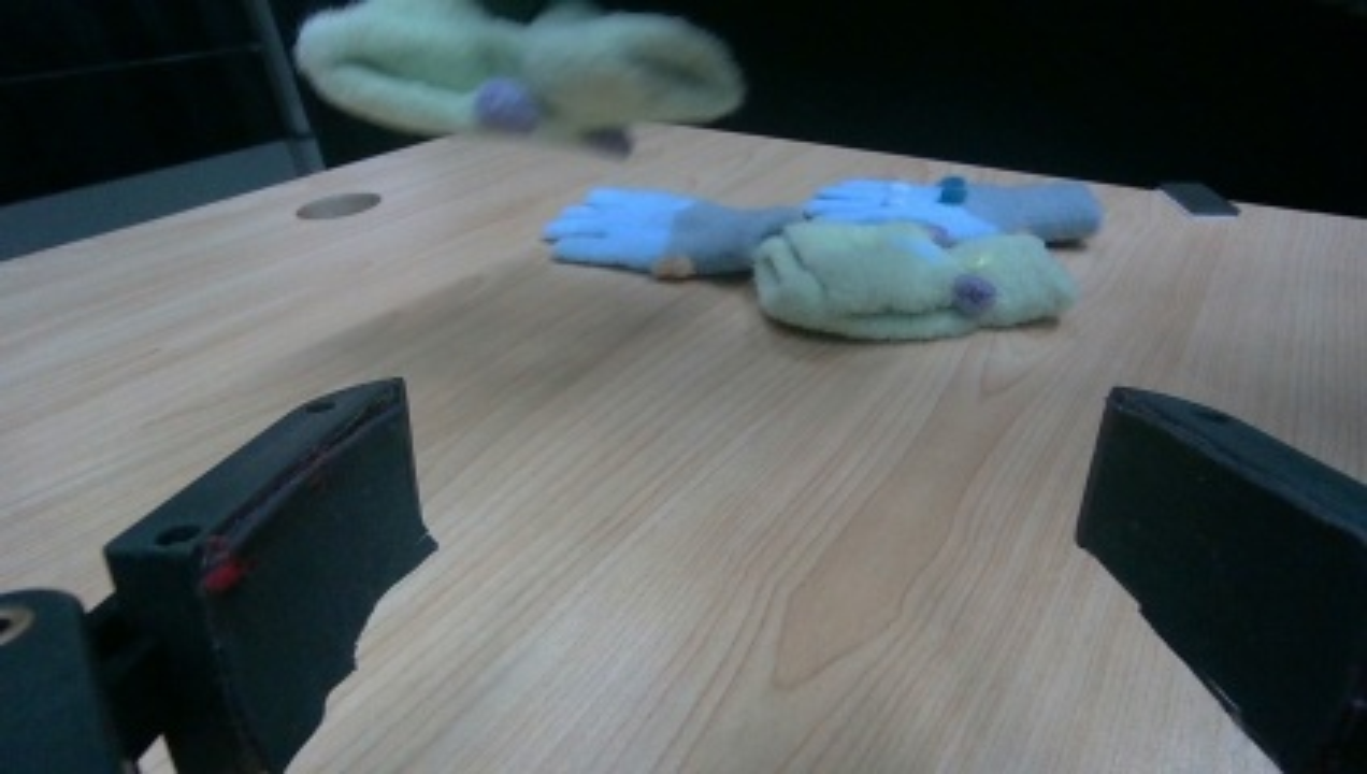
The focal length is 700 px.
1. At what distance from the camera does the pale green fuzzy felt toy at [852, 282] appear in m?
0.247 meters
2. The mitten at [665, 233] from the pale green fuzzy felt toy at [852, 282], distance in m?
0.110 meters
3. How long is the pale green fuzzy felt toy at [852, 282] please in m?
0.119 meters
